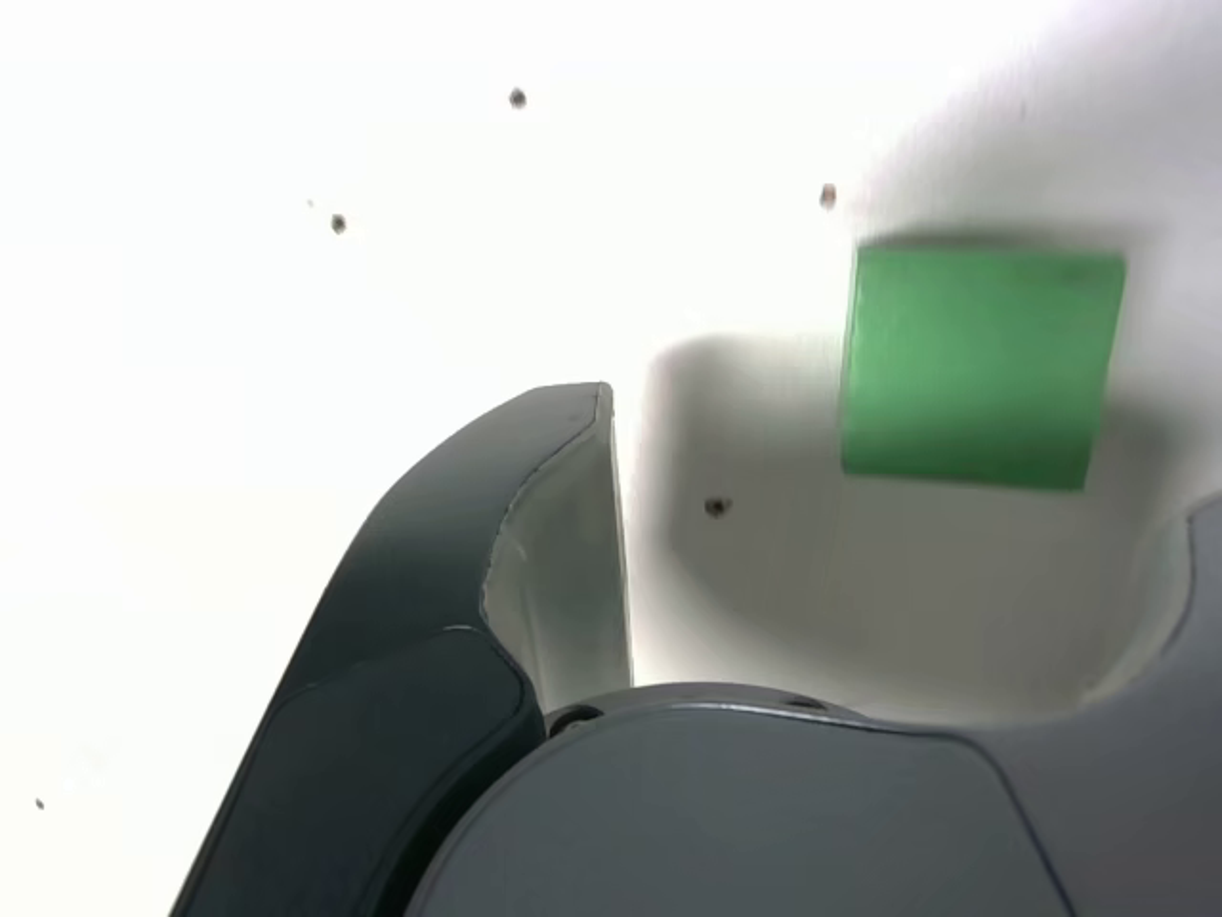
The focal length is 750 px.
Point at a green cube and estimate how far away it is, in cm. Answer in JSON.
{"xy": [978, 348], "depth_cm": 14.5}
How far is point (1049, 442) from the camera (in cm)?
14.6
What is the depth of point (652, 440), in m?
0.186
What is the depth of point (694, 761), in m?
0.058
